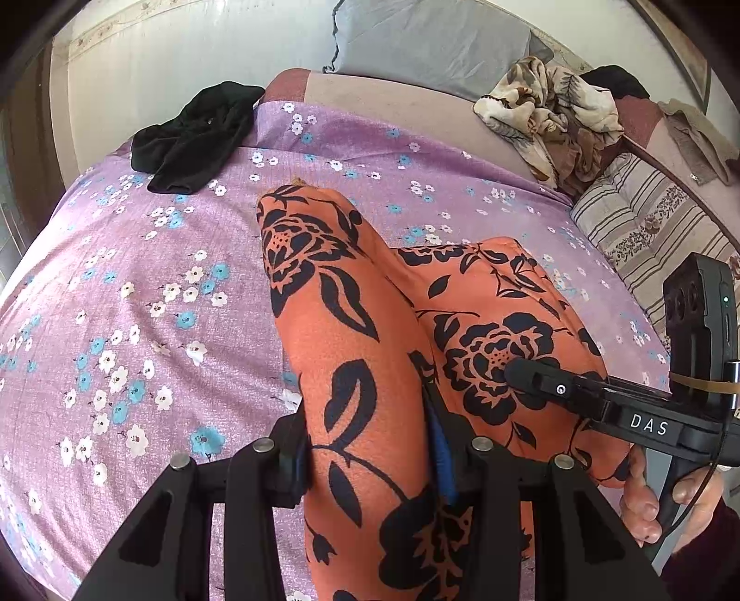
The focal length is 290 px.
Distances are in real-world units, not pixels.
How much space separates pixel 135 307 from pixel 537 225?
0.710 metres

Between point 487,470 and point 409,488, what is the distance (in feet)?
0.079

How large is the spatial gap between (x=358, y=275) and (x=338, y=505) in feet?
0.287

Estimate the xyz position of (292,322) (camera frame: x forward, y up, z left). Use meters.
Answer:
(0.109, -0.002, 0.030)

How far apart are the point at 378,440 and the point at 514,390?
11.2cm

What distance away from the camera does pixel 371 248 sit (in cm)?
19.8

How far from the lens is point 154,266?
26.8cm

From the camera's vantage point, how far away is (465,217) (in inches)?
18.20

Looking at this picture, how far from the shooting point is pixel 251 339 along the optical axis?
9.42 inches

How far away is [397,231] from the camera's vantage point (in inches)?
15.45

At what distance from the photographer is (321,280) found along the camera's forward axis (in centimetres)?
11.2

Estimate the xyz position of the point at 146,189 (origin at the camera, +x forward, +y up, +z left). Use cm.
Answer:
(36.9, 24.1, 41.6)

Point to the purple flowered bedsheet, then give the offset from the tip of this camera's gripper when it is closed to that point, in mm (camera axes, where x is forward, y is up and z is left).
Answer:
(138,286), offset (113, 70, 261)

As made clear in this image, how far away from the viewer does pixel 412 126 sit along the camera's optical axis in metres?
0.492

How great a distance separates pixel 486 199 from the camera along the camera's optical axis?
0.539m

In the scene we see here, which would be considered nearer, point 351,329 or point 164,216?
point 351,329

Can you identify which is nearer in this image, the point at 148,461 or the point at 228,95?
the point at 148,461

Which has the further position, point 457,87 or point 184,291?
point 457,87
